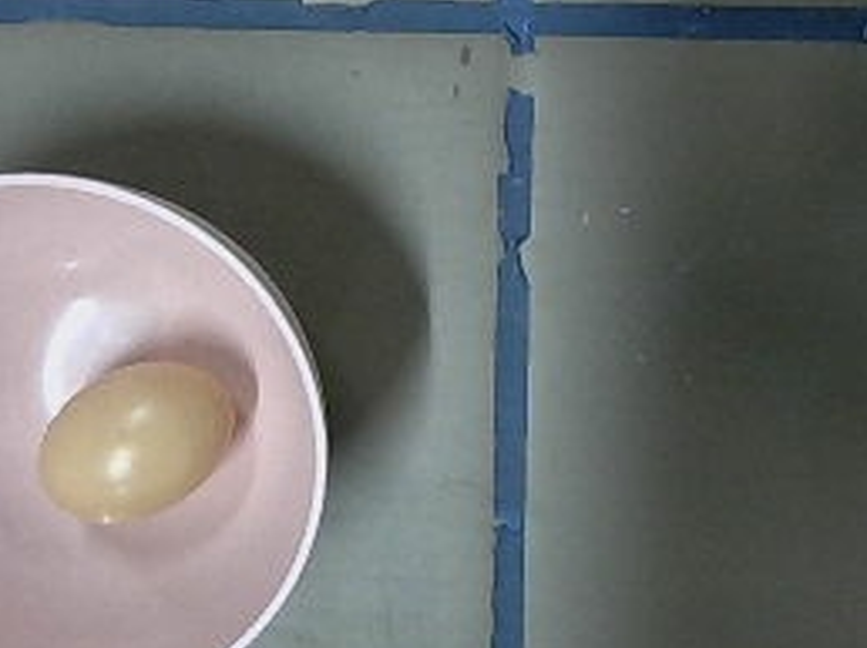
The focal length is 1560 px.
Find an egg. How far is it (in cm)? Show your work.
Pixel: (139, 438)
Edges: (50, 498), (221, 384)
Size in the image = √((221 - 50)² + (498 - 384)²) = 206 px
Physical size ≈ 5.7 cm
Distance = focal length × physical size / size in the image = 1560 × 5.7 / 206 = 43.2 cm
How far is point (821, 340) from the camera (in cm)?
47.3
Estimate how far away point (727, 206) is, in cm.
46.7
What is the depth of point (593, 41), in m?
0.46
